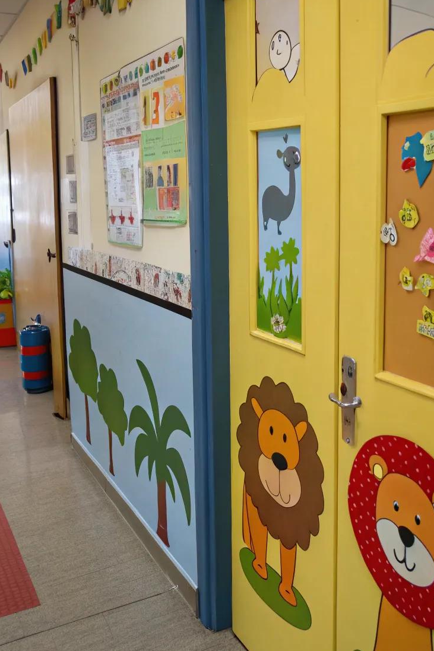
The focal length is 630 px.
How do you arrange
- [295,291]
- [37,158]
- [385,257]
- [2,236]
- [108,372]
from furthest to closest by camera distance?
[2,236] > [37,158] > [108,372] > [295,291] > [385,257]

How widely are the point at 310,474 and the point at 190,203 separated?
91 centimetres

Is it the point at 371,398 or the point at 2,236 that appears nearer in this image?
the point at 371,398

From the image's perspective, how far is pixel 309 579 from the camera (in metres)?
1.84

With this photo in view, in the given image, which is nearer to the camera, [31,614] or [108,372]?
[31,614]

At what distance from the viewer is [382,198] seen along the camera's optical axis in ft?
4.62

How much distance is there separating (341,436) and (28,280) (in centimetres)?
381

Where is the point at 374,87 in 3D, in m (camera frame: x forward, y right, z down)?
(1.38, 0.35, -0.53)

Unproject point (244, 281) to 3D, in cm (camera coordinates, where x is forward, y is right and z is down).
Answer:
(198, 9, -14)

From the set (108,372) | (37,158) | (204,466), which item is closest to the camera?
(204,466)

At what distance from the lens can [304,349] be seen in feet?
5.69

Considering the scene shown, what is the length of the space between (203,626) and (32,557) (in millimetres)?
842

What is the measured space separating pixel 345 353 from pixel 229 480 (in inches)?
31.7

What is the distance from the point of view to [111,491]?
125 inches

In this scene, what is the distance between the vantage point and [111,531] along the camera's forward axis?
2909mm

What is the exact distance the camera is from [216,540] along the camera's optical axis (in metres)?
2.22

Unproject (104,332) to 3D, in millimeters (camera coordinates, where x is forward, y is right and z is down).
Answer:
(3082, -549, 34)

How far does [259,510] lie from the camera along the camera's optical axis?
2053 millimetres

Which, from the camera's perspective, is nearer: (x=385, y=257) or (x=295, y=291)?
(x=385, y=257)

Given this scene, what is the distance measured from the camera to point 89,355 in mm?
3376

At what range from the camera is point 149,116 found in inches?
91.5

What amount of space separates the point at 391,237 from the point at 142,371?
4.79 feet

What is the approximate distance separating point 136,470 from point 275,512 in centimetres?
101
